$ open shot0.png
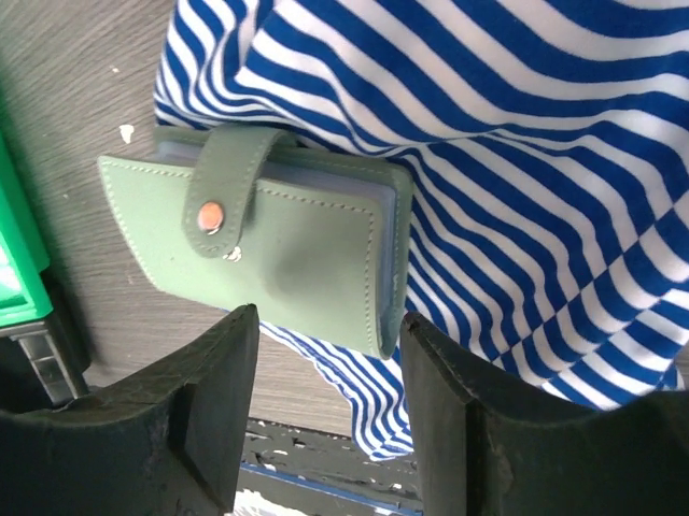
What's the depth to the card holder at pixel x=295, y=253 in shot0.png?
I'd estimate 141mm.
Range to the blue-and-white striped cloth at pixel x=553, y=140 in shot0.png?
The depth is 110mm.
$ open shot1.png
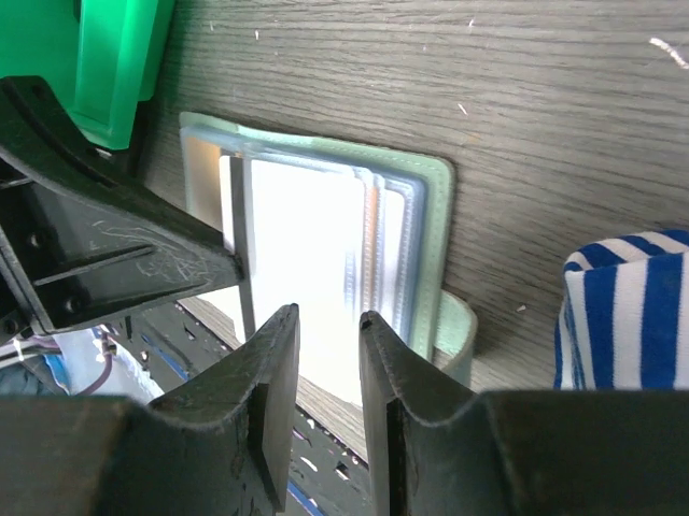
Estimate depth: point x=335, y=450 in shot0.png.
The depth is 278mm.
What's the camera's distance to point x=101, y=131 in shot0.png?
Looks like 205mm.
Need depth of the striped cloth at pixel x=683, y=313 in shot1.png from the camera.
The camera is 76mm from the striped cloth at pixel x=683, y=313 in shot1.png.
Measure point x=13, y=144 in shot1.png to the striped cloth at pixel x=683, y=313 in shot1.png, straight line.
Best guess: 202mm.
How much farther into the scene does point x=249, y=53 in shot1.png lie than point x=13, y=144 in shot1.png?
27mm more distance.
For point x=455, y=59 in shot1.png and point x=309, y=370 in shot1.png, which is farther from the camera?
That's point x=309, y=370 in shot1.png.
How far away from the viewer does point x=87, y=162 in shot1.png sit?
It's roughly 190mm from the lens.
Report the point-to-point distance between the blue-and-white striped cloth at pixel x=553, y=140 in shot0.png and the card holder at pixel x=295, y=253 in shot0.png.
The distance is about 76mm.
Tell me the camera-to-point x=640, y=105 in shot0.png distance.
Approximately 98mm.
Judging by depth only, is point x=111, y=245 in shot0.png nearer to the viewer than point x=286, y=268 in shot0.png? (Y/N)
N
